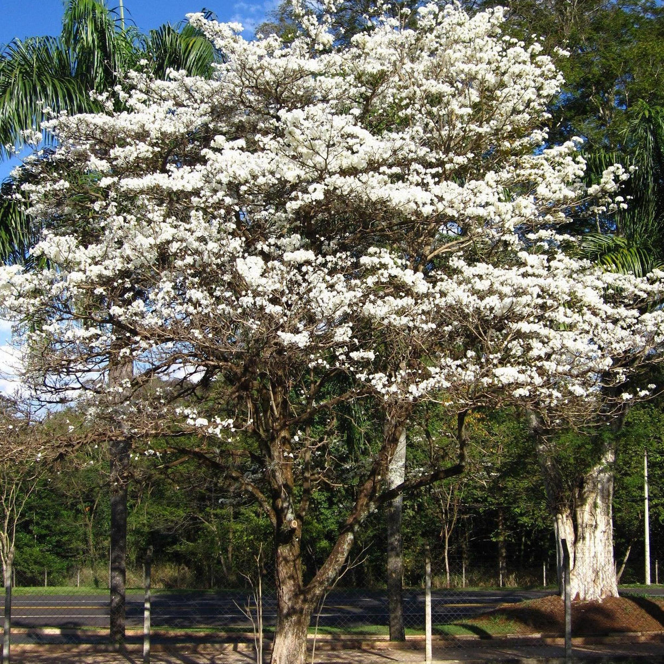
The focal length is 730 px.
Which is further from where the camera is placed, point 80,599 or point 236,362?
point 80,599

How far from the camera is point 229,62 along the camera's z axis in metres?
9.26

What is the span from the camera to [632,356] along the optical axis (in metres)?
8.54

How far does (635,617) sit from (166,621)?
9.30 meters

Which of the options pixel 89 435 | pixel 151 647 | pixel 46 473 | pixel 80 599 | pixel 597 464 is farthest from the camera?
pixel 80 599

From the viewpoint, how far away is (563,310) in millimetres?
7910

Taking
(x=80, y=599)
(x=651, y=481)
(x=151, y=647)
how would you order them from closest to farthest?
1. (x=151, y=647)
2. (x=80, y=599)
3. (x=651, y=481)

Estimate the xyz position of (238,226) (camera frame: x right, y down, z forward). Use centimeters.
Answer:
(-113, -126, 870)

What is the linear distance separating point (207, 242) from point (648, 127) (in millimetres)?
8262

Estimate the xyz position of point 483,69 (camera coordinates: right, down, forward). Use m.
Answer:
(1.94, -3.36, 9.27)

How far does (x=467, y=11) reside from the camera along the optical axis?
1537 cm

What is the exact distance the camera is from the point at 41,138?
9.45 metres

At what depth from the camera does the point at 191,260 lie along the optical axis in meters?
7.68

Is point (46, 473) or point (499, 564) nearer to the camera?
point (46, 473)

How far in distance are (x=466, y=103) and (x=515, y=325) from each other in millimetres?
3533

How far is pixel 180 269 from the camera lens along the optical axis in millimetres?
7820

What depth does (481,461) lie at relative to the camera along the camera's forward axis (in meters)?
14.9

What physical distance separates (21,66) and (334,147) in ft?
19.3

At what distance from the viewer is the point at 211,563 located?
933 inches

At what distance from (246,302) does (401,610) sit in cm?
706

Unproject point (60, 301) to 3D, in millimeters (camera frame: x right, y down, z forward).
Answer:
(-2976, -333, 7969)

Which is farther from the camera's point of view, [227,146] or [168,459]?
[168,459]

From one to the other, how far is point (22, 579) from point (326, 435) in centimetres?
2379
